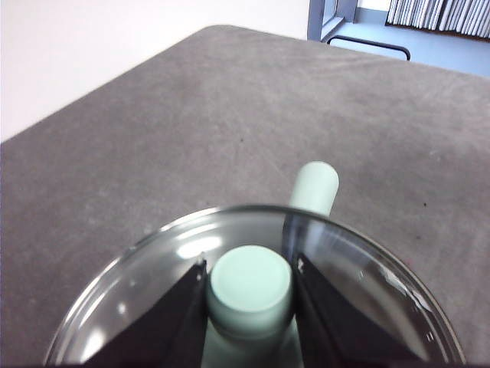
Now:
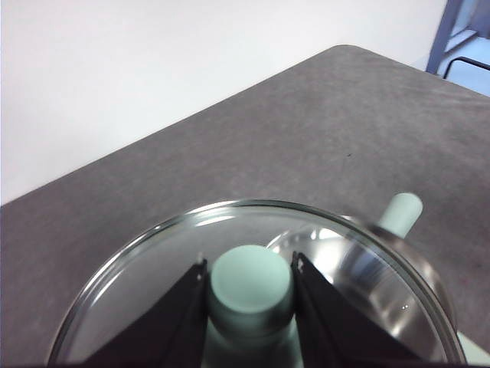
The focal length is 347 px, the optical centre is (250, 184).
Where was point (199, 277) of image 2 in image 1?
on the gripper
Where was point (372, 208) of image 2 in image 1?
[280, 198]
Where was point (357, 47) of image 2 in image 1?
[230, 26]
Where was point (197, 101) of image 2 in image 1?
[29, 109]
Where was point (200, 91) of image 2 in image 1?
[30, 95]
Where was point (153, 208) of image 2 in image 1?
out of view
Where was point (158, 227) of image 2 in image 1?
moved
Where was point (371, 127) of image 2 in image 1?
[261, 105]
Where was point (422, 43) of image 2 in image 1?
[297, 23]
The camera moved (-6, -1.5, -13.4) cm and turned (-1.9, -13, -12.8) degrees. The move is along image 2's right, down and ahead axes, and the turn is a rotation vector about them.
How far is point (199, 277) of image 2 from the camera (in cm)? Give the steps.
Same point in image 1: it moves with the camera, so can't triangulate
Depth ≈ 10.3 cm
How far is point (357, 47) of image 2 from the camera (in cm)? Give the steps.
Same point in image 1: (230, 26)
Lens distortion: small
Corrected for the turn = (230, 26) rotated by (1.9, 13, 12.8) degrees = (348, 16)
Shift in y = 16 - 47 = -31 px
Pixels from centre = 16 - 184 = -168 px
Depth = (focal length * move down - pixels from centre * move ahead) / shift = (347 * (-1.5) - (-168) * (-13.4)) / (-31) = (-520.5 - 2251.2) / (-31) = -2771.7 / (-31) = 89.4 cm
